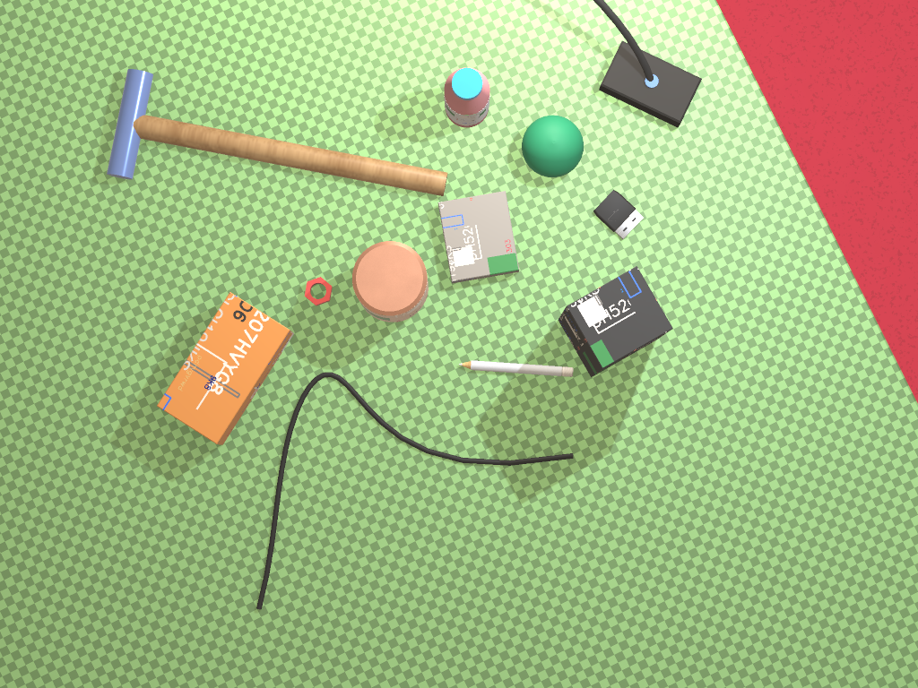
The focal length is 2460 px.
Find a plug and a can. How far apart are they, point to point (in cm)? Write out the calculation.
Plug: pixel (618, 214), depth ≈ 251.8 cm
Can: pixel (390, 281), depth ≈ 241.4 cm
Difference across the image ≈ 24.1 cm
Depth difference = 251.8 − 241.4 = 10.4 cm
Total distance = √(difference across the image² + depth difference²) = √(24.1² + 10.4²) = 26.2 cm
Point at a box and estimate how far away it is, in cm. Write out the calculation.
Location: (225, 369)
Edges: (189, 425), (262, 312)
Apparent size = √((262 − 189)² + (425 − 312)²) = 135 px
Actual size ≈ 13.4 cm
Distance = focal length × actual size / apparent size = 2460 × 13.4 / 135 = 244.2 cm
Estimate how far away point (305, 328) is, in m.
2.522
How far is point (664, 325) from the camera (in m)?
2.316
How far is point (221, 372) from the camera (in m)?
2.456
